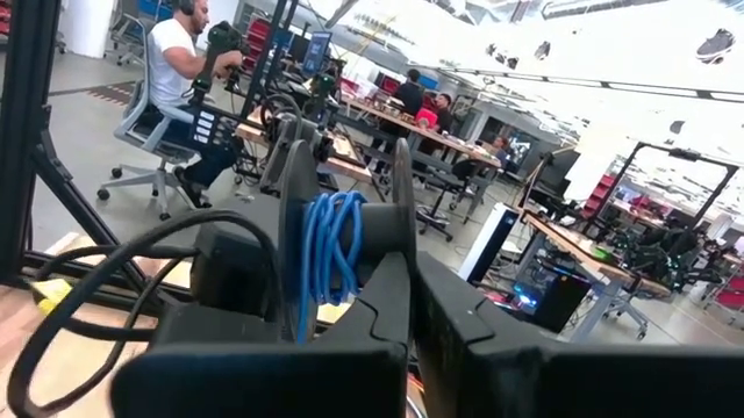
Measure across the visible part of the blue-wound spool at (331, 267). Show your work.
True span ~ 1.7 cm
Opposite edges: (301, 265), (353, 269)
Apparent span = sqrt((353 - 301)**2 + (269 - 265)**2) = 52 px
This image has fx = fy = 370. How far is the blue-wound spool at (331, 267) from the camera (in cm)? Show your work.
Distance = focal length * true span / apparent span = 370 * 1.7 / 52 = 12.1 cm
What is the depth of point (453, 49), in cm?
532.0
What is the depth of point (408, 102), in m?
5.18
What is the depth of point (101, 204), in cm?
227.0
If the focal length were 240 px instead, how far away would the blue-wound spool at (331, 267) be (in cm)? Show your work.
Distance = focal length * true span / apparent span = 240 * 1.7 / 52 = 7.8 cm
